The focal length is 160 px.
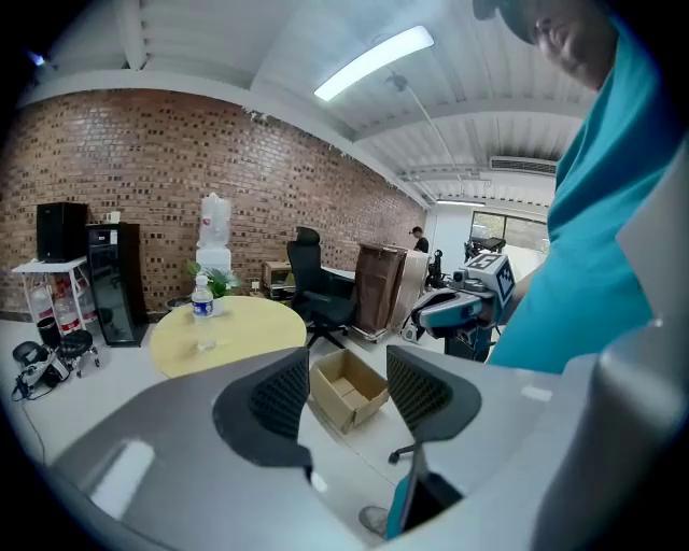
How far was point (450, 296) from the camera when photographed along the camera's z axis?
201mm

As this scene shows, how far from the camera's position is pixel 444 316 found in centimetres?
17.5

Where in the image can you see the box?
(350, 386)

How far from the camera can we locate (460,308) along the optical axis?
0.563 ft
